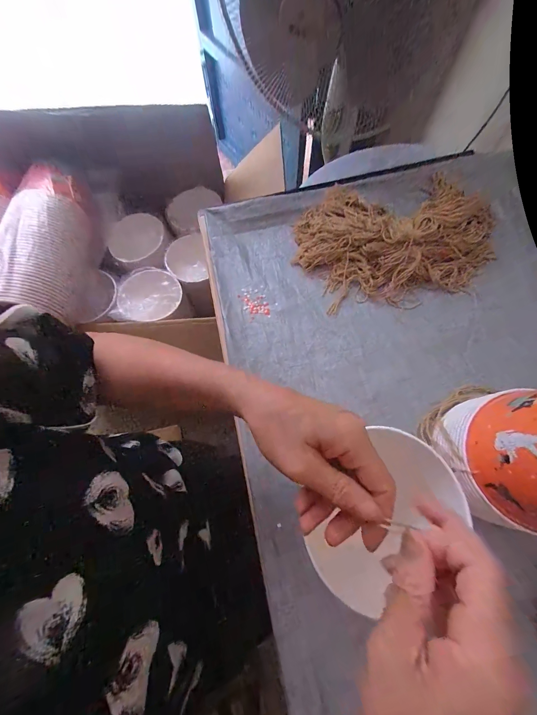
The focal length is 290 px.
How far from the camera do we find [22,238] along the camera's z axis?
0.620m

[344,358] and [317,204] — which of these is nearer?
[344,358]

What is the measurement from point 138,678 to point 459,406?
0.461 m

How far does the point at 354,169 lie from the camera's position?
2.284 ft

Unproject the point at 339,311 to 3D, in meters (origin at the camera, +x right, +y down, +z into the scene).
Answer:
(0.124, -0.081, 0.507)

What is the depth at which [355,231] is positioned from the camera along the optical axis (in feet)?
1.700

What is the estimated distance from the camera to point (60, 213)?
2.207 ft

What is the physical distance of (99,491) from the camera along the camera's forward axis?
236 mm

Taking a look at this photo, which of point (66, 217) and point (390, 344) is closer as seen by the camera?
point (390, 344)

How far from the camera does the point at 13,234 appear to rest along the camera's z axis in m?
0.619

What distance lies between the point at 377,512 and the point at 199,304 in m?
0.657

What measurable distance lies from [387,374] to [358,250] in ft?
0.753

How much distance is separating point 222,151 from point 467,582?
2009mm

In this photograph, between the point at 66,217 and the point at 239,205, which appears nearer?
the point at 239,205

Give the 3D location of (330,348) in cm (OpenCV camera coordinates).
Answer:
(10.4, -1.5, 48.2)

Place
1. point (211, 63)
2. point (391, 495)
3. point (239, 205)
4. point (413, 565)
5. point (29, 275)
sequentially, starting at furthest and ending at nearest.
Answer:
point (211, 63) → point (29, 275) → point (239, 205) → point (391, 495) → point (413, 565)

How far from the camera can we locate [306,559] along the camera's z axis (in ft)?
1.186

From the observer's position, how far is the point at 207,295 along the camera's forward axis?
0.751 metres

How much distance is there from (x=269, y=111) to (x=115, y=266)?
121.6cm

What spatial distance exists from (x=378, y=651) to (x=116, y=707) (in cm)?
17.4

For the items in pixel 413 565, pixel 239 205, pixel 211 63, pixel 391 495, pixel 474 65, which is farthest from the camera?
pixel 211 63

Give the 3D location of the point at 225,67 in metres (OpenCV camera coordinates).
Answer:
(-0.186, -1.272, 1.266)

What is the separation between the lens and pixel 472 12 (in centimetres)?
68.2
